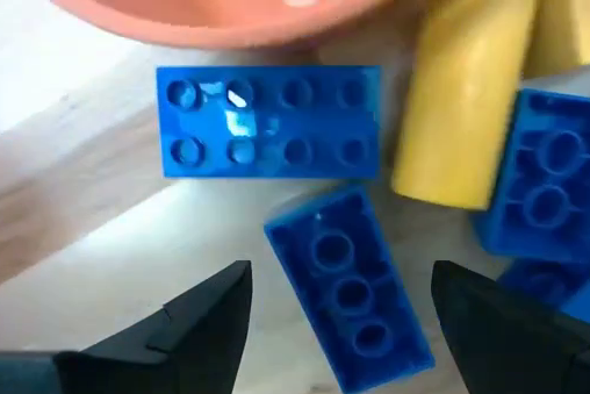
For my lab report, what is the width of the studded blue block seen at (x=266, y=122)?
30 millimetres
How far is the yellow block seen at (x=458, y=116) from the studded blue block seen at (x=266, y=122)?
51 millimetres
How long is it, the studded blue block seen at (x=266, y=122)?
61 millimetres
